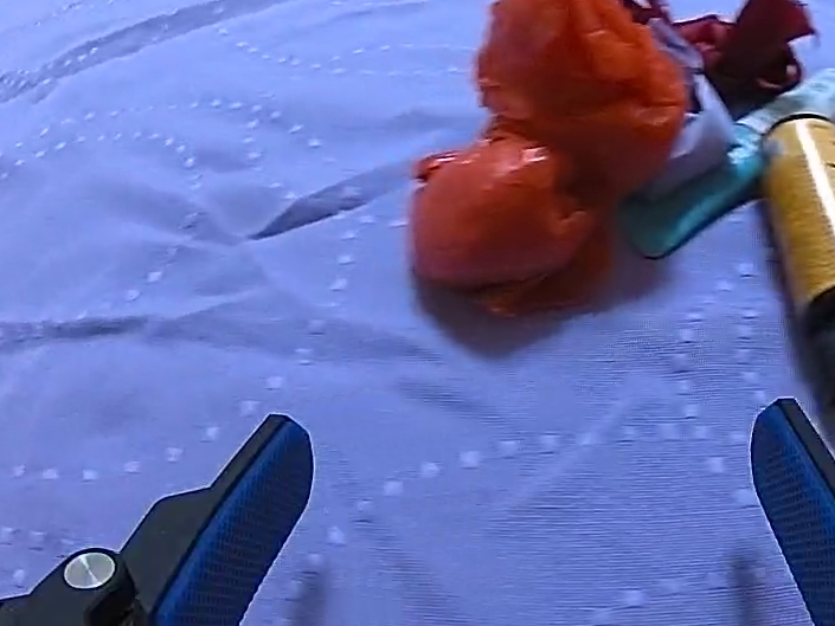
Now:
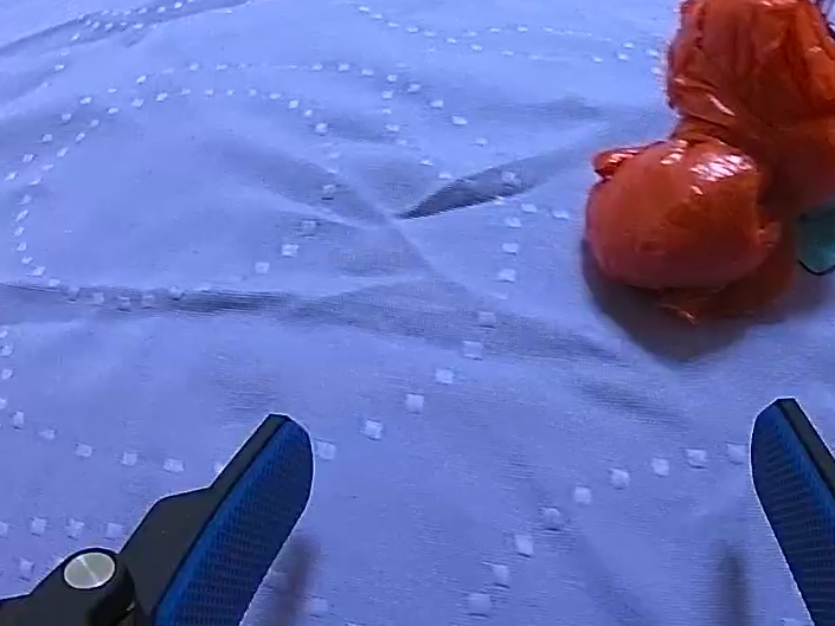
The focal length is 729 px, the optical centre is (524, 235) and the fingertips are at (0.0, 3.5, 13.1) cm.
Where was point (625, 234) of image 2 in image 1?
[429, 236]
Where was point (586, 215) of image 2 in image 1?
[411, 221]
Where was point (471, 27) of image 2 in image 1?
[336, 51]
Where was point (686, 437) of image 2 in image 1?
[498, 429]
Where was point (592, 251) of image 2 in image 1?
[413, 255]
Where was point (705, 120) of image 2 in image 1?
[505, 116]
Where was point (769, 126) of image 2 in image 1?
[563, 115]
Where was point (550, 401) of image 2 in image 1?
[368, 400]
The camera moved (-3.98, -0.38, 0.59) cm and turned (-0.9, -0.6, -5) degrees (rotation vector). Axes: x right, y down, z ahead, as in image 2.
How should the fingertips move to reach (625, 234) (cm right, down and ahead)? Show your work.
Match in image 1: (429, 236)
Lens distortion: small
Corrected for the turn = (429, 236) rotated by (0.9, 0.6, 5) degrees = (437, 217)
Shift in x = 437 - 625 = -188 px
Pixels from centre = 437 - 524 = -87 px
Depth = (focal length * move right - pixels from centre * move ahead) / shift = (729 * (-3.98) - (-87) * 0.59) / (-188) = (-2901.42 - (-51.33)) / (-188) = -2850.09 / (-188) = 15.2 cm
Right of the camera = (x - centre x) * depth / focal length = (625 - 524) * 15.2 / 729 = 2.1 cm
Down from the camera = (y - centre y) * depth / focal length = (234 - 235) * 15.2 / 729 = 0.0 cm
From the fingertips = (right, down, depth) - fingertips = (2.1, 0.0, 15.2) - (0.0, 3.5, 13.1) = (2.1, -3.5, 2.1) cm
Between the fingers? no
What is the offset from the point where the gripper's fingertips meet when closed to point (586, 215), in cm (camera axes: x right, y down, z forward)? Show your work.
Match in image 1: (411, 221)
Lens distortion: small
Corrected for the turn = (411, 221) rotated by (0.9, 0.6, 5) degrees = (421, 200)
Shift in x = 421 - 586 = -165 px
Pixels from centre = 421 - 524 = -103 px
Depth = (focal length * move right - pixels from centre * move ahead) / shift = (729 * (-3.98) - (-103) * 0.59) / (-165) = (-2901.42 - (-60.77)) / (-165) = -2840.65 / (-165) = 17.2 cm
Right of the camera = (x - centre x) * depth / focal length = (586 - 524) * 17.2 / 729 = 1.5 cm
Down from the camera = (y - centre y) * depth / focal length = (215 - 235) * 17.2 / 729 = -0.5 cm
From the fingertips = (right, down, depth) - fingertips = (1.5, -0.5, 17.2) - (0.0, 3.5, 13.1) = (1.5, -4.0, 4.1) cm
Between the fingers? no
